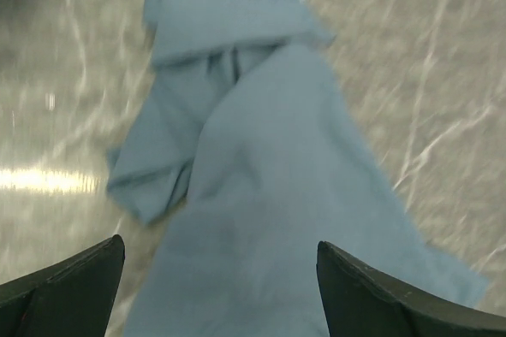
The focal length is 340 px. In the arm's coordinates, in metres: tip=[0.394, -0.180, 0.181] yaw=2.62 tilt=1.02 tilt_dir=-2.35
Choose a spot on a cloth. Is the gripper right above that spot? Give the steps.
Cloth: at (244, 124)
Spot straight below the gripper: (158, 241)
Gap right in the image ≈ 0.056 m
Gap up in the image ≈ 0.095 m
Image right, in the arm's axes = (cos(yaw), sin(yaw)) = (cos(2.62), sin(2.62)) = (-0.867, 0.498)
Image up, in the arm's axes = (-sin(yaw), cos(yaw)) = (-0.498, -0.867)
Move = gap right × image right + gap up × image up = 0.056 × (-0.867, 0.498) + 0.095 × (-0.498, -0.867) = (-0.096, -0.054) m
Goal = tip + move = (0.394, -0.180) + (-0.096, -0.054) = (0.298, -0.234) m
Distance to move = √((-0.096)² + (-0.054)²) = 0.110 m
Lined up (within 0.02 m)? 0.110 ≥ 0.02, so no
